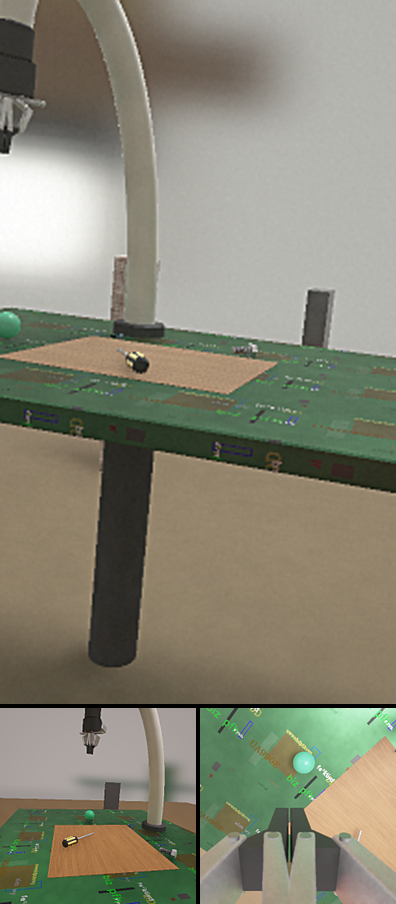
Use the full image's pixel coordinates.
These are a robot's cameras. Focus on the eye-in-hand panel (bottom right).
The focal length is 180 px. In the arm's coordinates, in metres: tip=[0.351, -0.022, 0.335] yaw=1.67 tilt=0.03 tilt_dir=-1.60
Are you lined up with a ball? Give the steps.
Ball: at (303, 762)
Going straight down, the gripper lands at: (294, 760)
Error right in the image ≈ 0.017 m
Error up in the image ≈ -0.001 m
Image right, in the arm's axes = (cos(yaw), sin(yaw)) = (cos(1.67), sin(1.67)) = (-0.099, 0.995)
Image up, in the arm's axes = (-sin(yaw), cos(yaw)) = (-0.995, -0.099)
Move = error right × image right + error up × image up = 0.017 × (-0.099, 0.995) + (-0.001) × (-0.995, -0.099) = (-0.001, 0.017) m
Target = tip + move = (0.351, -0.022) + (-0.001, 0.017) = (0.350, -0.005) m
Distance to move = √((-0.001)² + 0.017²) = 0.017 m
Lined up (within 0.02 m)? 0.017 < 0.02, so yes
